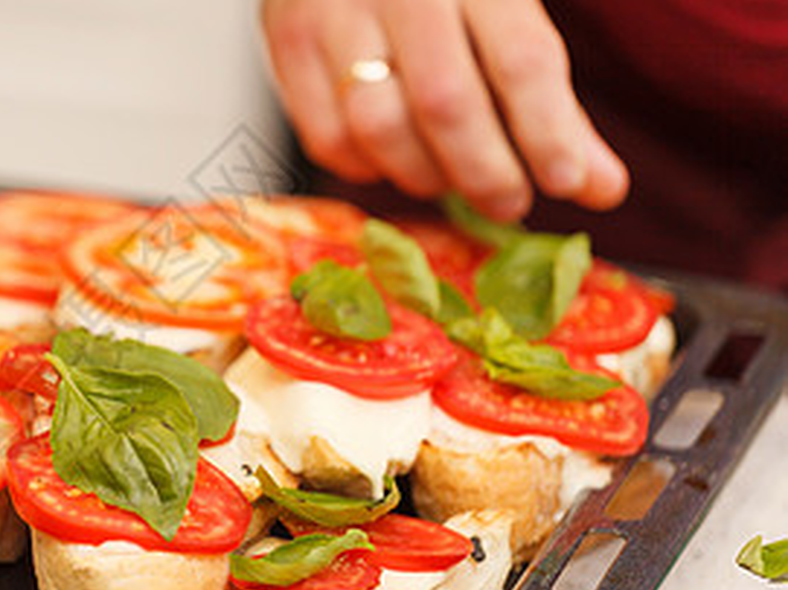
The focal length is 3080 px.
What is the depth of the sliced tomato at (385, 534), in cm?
88.2
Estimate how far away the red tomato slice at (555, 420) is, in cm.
95.1
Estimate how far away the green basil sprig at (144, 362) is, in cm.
90.8
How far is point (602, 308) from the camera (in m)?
1.021
